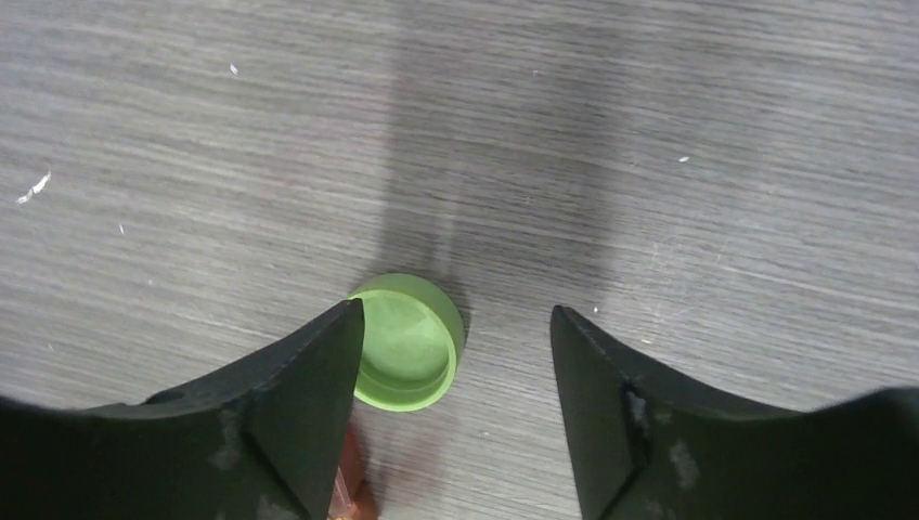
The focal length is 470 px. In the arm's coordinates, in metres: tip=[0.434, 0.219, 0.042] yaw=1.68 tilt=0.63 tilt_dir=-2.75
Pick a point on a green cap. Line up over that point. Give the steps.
Green cap: pixel (413, 322)
Where the gripper would land: (468, 288)
Error right in the image ~ -0.019 m
Error up in the image ~ -0.013 m
Image right, in the arm's axes = (cos(yaw), sin(yaw)) = (cos(1.68), sin(1.68)) = (-0.109, 0.994)
Image up, in the arm's axes = (-sin(yaw), cos(yaw)) = (-0.994, -0.109)
Move = error right * image right + error up * image up = -0.019 * (-0.109, 0.994) + (-0.013) * (-0.994, -0.109) = (0.015, -0.017) m
Target = tip + move = (0.434, 0.219) + (0.015, -0.017) = (0.449, 0.202) m
Distance to move = sqrt(0.015**2 + (-0.017)**2) = 0.023 m
Lined up already (within 0.02 m)? 0.023 >= 0.02, so no
